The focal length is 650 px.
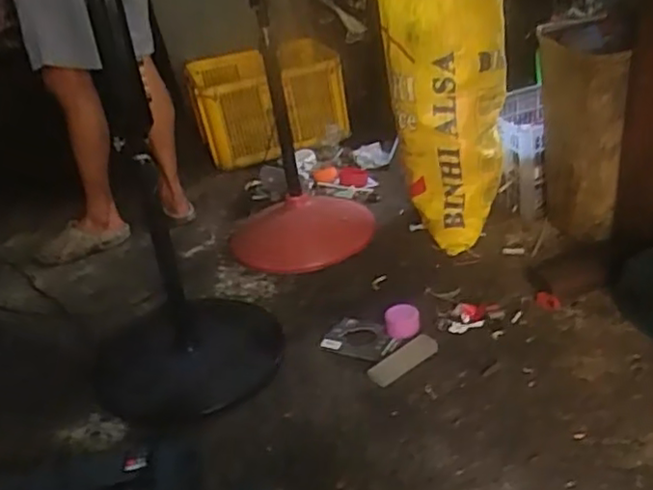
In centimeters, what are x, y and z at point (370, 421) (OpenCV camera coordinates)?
(8.3, 32.8, 119.2)

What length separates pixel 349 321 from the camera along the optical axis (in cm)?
141.4

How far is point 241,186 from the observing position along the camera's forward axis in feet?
6.84

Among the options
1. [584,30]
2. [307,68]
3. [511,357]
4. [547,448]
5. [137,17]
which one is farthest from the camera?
[307,68]

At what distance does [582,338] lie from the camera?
49.96 inches

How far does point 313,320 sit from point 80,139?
2.932 feet

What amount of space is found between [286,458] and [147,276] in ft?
2.41

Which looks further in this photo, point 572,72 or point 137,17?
point 137,17

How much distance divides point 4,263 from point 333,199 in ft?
3.10

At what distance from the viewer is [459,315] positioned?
1373mm

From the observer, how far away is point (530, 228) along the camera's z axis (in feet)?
5.47

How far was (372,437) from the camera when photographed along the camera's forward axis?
3.775ft

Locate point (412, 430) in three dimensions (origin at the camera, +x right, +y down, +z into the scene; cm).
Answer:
(15.5, 33.5, 114.6)

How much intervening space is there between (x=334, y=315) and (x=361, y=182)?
63.9cm

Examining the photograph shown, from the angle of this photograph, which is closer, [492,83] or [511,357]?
[511,357]

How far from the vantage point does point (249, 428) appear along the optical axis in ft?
3.98

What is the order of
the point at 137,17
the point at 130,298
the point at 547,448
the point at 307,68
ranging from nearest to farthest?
the point at 547,448 < the point at 130,298 < the point at 137,17 < the point at 307,68

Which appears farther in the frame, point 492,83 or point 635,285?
point 492,83

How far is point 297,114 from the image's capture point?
2.44m

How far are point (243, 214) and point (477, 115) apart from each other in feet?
2.71

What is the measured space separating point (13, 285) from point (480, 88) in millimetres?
1299

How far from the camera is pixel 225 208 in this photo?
2068mm

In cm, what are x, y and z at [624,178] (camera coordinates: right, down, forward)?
(68.4, -15.3, 143.8)
